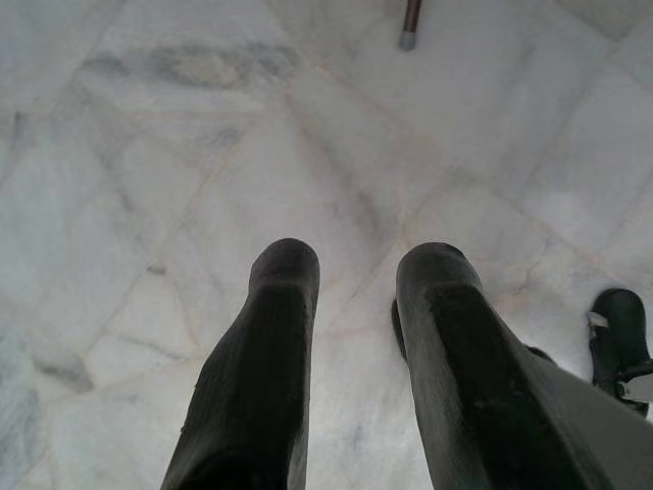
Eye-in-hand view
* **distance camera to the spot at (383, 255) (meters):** 0.620
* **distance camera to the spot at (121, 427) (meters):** 0.655
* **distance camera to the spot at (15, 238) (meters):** 0.685
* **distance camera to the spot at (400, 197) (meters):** 0.618
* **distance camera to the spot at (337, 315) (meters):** 0.624
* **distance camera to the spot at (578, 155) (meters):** 0.598
